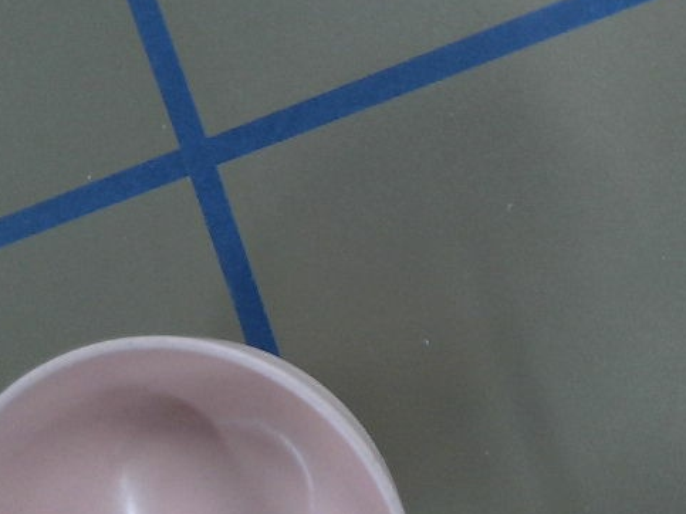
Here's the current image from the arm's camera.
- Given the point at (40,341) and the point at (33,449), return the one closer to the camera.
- the point at (33,449)
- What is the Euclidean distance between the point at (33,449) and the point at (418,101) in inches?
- about 6.1 inches
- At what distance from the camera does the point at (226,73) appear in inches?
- about 8.7 inches
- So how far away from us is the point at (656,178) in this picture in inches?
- about 8.1 inches
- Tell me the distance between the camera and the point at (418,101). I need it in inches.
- about 8.4 inches
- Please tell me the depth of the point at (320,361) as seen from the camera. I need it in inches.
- about 8.8 inches
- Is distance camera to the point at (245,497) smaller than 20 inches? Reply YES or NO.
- YES
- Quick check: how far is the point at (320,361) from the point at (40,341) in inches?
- about 4.0 inches
